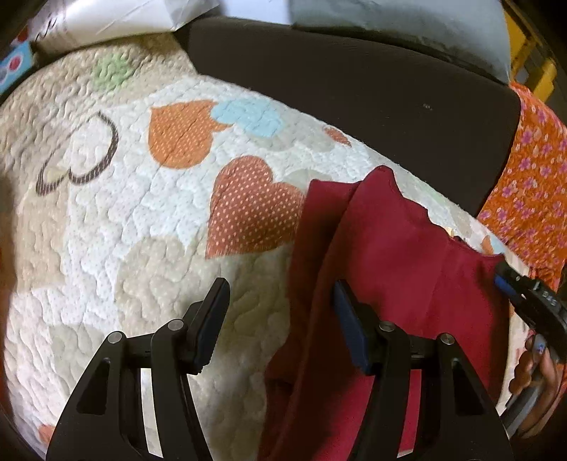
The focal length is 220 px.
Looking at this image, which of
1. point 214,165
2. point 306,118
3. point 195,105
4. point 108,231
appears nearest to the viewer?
point 108,231

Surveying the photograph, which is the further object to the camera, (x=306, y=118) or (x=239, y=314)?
(x=306, y=118)

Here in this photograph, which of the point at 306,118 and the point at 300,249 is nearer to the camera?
the point at 300,249

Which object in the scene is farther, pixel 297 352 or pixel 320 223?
pixel 320 223

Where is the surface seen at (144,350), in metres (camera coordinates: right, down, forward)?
(-0.053, 0.046, 0.064)

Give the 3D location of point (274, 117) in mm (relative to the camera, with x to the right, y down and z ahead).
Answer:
(-7, -144, 247)

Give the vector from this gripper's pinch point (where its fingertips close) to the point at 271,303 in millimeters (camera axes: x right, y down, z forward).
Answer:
(-6, 14, 16)

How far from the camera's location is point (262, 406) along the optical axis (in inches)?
4.48

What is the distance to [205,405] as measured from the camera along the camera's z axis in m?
0.103

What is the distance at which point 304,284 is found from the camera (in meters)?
0.149

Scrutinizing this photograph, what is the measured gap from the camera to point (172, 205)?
0.151m

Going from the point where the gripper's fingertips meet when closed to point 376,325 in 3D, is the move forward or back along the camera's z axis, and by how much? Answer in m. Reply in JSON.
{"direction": "back", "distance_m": 0.055}

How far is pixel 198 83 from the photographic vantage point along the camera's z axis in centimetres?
24.3

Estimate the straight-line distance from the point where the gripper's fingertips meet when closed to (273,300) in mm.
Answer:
21

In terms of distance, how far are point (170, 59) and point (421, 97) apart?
392mm

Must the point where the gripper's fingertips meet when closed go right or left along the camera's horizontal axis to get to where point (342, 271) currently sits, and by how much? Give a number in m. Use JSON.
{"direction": "right", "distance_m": 0.038}

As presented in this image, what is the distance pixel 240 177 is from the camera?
18.2cm

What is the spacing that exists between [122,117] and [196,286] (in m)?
0.207

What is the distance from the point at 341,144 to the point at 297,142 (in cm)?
6.9

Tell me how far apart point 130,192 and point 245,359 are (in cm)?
15.1

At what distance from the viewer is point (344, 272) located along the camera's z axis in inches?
5.03

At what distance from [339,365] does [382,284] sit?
60 millimetres

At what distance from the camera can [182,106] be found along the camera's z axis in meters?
0.206

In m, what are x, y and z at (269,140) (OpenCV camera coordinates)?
(-0.012, -0.099, 0.221)

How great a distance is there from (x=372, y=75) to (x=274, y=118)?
0.151 metres

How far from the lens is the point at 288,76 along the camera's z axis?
257 millimetres

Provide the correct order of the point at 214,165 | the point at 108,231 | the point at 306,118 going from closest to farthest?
the point at 108,231, the point at 214,165, the point at 306,118
